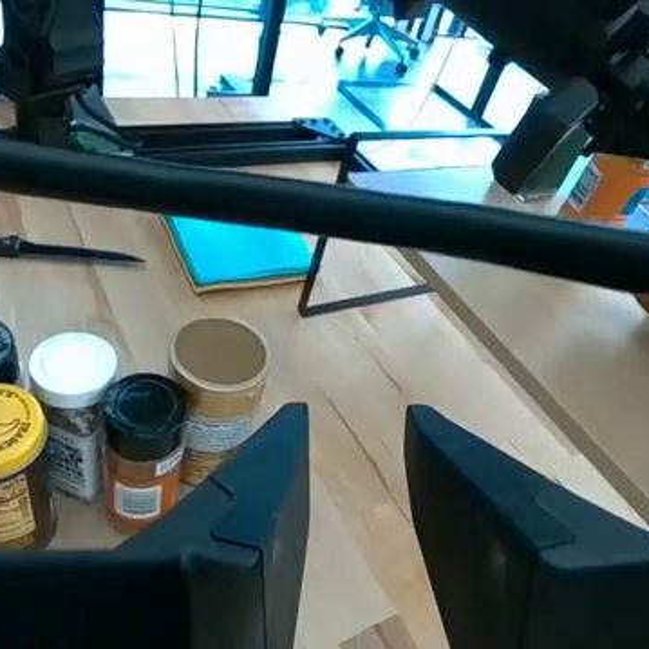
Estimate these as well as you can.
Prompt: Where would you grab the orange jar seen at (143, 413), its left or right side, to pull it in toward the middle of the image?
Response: Right

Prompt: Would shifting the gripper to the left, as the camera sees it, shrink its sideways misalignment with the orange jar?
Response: Yes

